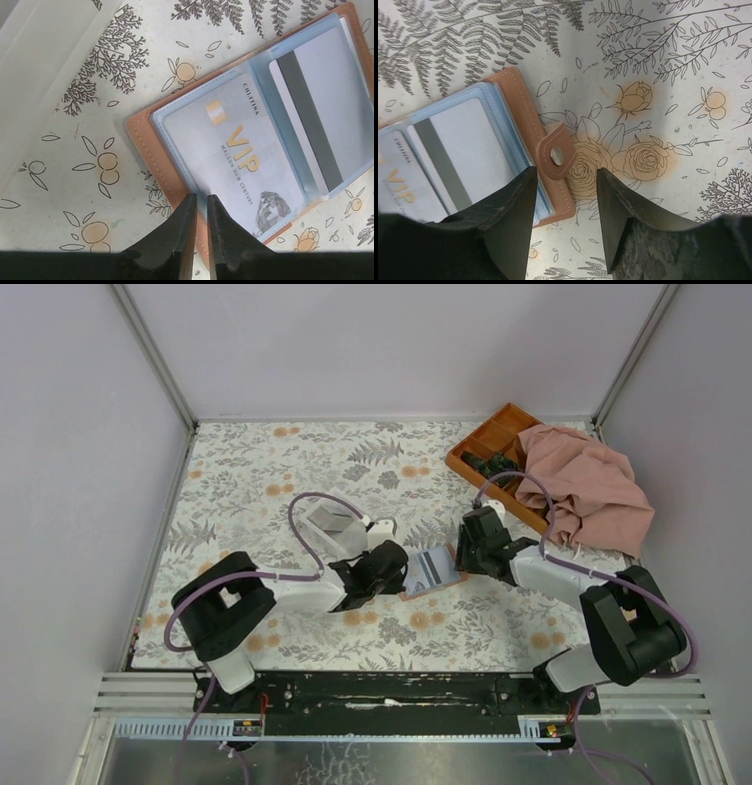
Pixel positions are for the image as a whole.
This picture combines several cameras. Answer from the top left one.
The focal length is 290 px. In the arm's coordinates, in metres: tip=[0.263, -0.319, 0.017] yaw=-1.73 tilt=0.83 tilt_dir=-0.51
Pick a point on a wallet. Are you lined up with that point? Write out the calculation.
Wallet: at (142, 137)
Going straight down, the gripper lands at: (200, 199)
Error right in the image ~ -0.028 m
Error up in the image ~ 0.032 m
Image right, in the arm's axes = (cos(yaw), sin(yaw)) = (cos(-1.73), sin(-1.73)) = (-0.159, -0.987)
Image up, in the arm's axes = (-sin(yaw), cos(yaw)) = (0.987, -0.159)
Move = error right * image right + error up * image up = -0.028 * (-0.159, -0.987) + 0.032 * (0.987, -0.159) = (0.036, 0.023) m
Target = tip + move = (0.263, -0.319) + (0.036, 0.023) = (0.299, -0.296) m
Distance to move = sqrt(0.036**2 + 0.023**2) = 0.043 m
Lined up (within 0.02 m)? 0.043 >= 0.02, so no
